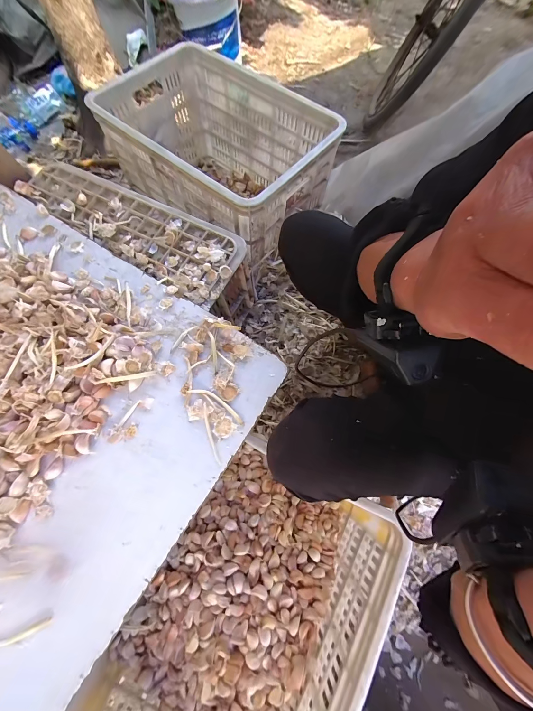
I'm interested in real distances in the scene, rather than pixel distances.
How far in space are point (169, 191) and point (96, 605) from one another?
787 millimetres

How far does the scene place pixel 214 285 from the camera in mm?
481

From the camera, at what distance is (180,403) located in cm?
40.7

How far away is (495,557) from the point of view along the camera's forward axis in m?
0.14

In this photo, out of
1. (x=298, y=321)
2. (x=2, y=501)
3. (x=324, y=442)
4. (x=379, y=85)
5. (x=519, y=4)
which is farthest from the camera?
(x=519, y=4)

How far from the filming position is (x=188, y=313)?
451mm

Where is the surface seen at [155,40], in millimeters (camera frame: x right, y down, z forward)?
(-401, -1142, 977)

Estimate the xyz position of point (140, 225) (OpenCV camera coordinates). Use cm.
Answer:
(-24.8, -25.5, 53.0)

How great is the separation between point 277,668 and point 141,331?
0.60 meters

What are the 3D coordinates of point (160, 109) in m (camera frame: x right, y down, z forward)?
(-0.289, -0.673, 0.738)

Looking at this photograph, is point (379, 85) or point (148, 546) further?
point (379, 85)

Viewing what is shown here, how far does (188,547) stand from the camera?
0.54 meters

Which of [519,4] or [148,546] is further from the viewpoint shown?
[519,4]

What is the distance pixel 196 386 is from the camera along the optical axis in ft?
1.35

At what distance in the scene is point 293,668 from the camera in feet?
1.47

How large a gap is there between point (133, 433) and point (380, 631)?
44.2cm

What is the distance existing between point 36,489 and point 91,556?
0.11 meters

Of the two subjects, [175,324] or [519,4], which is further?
[519,4]

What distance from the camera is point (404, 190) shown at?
1.890 ft

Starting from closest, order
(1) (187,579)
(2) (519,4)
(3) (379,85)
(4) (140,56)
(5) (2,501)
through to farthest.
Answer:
(5) (2,501) < (1) (187,579) < (4) (140,56) < (3) (379,85) < (2) (519,4)

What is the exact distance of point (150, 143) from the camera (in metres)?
0.56

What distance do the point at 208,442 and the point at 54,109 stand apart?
1316 millimetres

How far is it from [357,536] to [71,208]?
0.85 m
